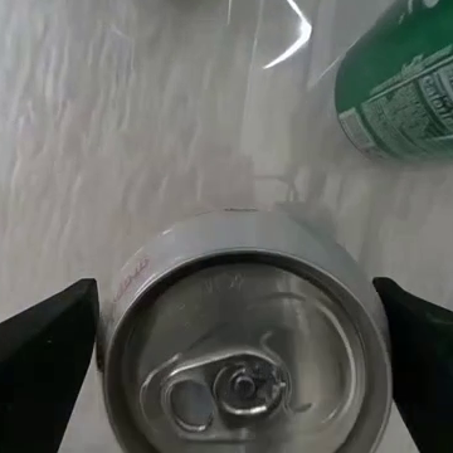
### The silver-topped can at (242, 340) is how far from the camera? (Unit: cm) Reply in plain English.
Close to 9.5 cm.

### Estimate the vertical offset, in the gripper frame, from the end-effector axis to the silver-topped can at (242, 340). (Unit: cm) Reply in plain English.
Looks like 0.1 cm down.

